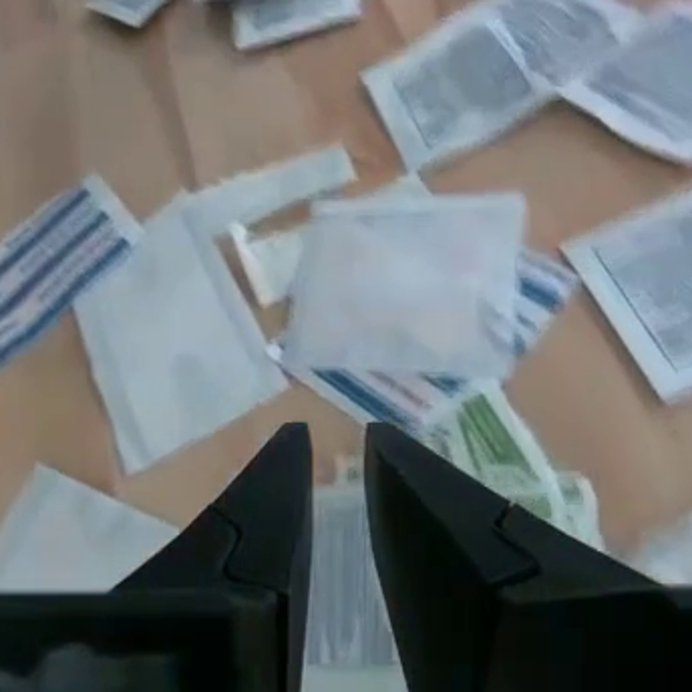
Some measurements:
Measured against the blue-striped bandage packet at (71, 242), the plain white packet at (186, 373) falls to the right in the image.
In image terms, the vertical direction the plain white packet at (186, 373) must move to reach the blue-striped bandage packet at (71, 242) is up.
